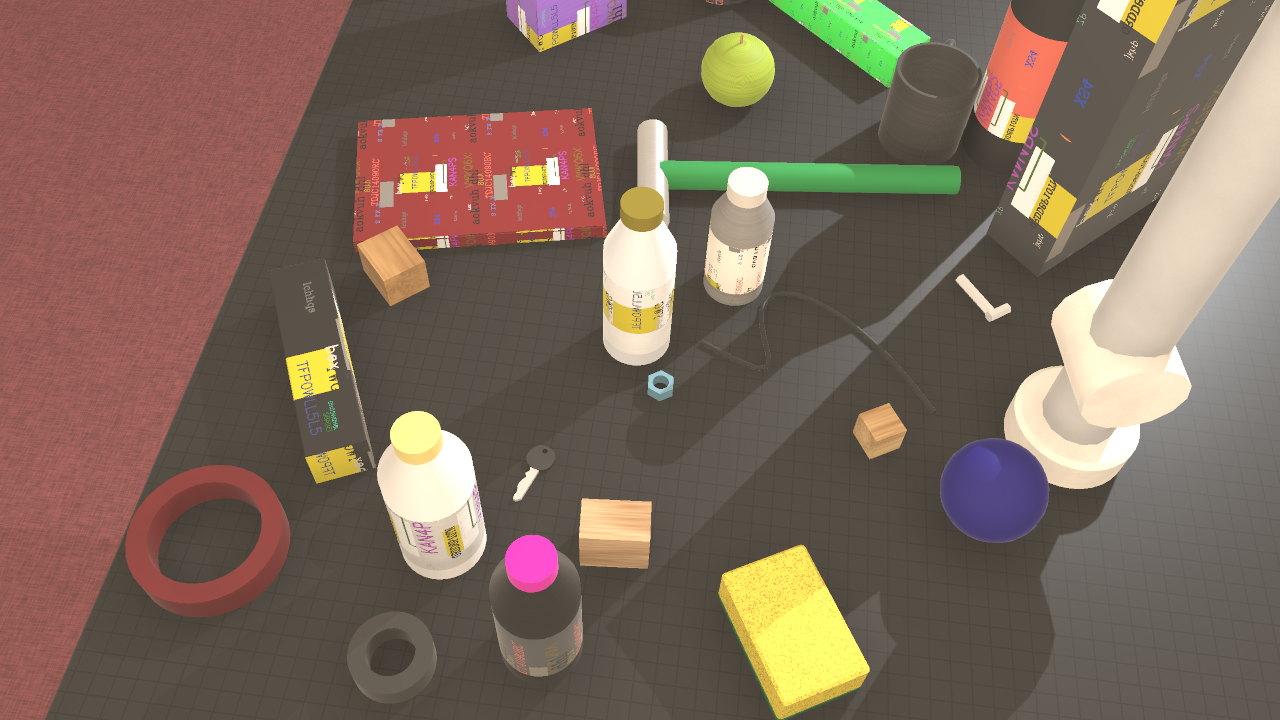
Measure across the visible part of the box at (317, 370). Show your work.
Physical size: about 4.5 cm
Edge pixels: (289, 377), (351, 363)
Size in the image = sqrt((351 - 289)^2 + (377 - 363)^2) = 64 px
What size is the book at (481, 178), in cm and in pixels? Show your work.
Physical size: about 20.9 cm
Edge pixels: (355, 187), (599, 171)
Size in the image = sqrt((599 - 355)^2 + (187 - 171)^2) = 245 px
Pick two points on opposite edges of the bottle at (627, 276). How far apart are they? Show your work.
Physical size: about 5.1 cm
Edge pixels: (603, 276), (674, 276)
Size in the image = 674 - 603 = 71 px
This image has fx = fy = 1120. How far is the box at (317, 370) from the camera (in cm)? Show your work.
Distance from the camera = focal length * physical size / size in the image = 1120 * 4.5 / 64 = 78.8 cm
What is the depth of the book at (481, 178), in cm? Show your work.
Distance from the camera = focal length * physical size / size in the image = 1120 * 20.9 / 245 = 95.5 cm
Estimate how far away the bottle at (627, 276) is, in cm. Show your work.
Distance from the camera = focal length * physical size / size in the image = 1120 * 5.1 / 71 = 80.5 cm
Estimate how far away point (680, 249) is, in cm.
94.9
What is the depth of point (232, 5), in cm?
247.2
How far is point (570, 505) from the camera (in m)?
0.81
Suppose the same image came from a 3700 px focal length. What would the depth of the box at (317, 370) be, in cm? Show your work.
Distance from the camera = focal length * physical size / size in the image = 3700 * 4.5 / 64 = 260.2 cm
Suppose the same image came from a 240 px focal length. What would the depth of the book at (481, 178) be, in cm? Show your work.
Distance from the camera = focal length * physical size / size in the image = 240 * 20.9 / 245 = 20.5 cm
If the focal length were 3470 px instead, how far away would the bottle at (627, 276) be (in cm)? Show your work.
Distance from the camera = focal length * physical size / size in the image = 3470 * 5.1 / 71 = 249.3 cm
